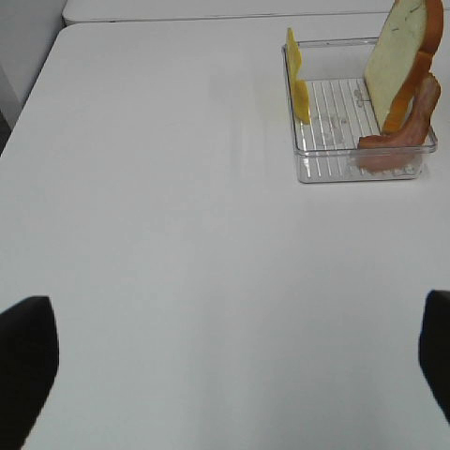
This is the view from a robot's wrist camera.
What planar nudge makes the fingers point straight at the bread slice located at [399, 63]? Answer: right by 17.2 cm, up by 3.8 cm
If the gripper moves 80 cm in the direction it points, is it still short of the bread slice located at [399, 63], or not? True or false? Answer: false
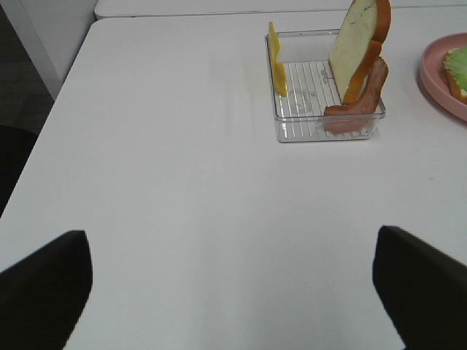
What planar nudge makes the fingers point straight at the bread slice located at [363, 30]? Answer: right by 17.3 cm, up by 6.1 cm
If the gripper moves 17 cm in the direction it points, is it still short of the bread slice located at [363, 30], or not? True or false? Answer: true
